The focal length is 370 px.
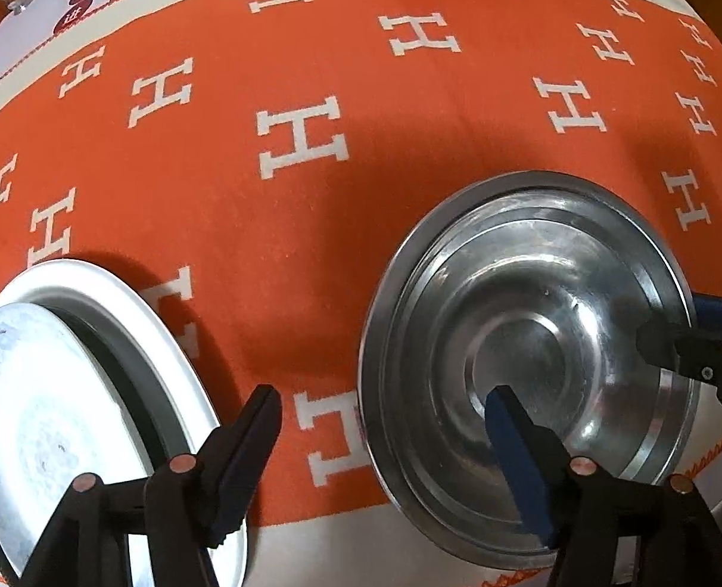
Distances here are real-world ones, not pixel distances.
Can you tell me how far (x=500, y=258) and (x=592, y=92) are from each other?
6.78 inches

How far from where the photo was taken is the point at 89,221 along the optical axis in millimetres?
170

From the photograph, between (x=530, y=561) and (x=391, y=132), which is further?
(x=391, y=132)

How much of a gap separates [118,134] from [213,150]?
3.14 inches

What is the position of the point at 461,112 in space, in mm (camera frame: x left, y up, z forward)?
(-56, 102, 184)

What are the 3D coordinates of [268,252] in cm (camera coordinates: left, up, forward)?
(4.4, 1.9, 16.8)

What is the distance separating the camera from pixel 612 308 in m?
0.14

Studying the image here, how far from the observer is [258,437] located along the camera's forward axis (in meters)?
0.09

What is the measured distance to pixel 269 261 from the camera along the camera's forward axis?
16.7cm

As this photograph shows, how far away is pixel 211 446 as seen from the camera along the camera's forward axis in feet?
0.27

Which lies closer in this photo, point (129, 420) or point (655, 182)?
point (129, 420)

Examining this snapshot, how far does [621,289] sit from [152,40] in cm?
34.5

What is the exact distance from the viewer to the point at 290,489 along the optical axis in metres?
0.15

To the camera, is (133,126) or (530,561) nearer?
(530,561)

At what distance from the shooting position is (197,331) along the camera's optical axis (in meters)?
0.16

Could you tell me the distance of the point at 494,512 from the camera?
117 mm

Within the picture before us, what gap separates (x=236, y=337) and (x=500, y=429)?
0.390 ft
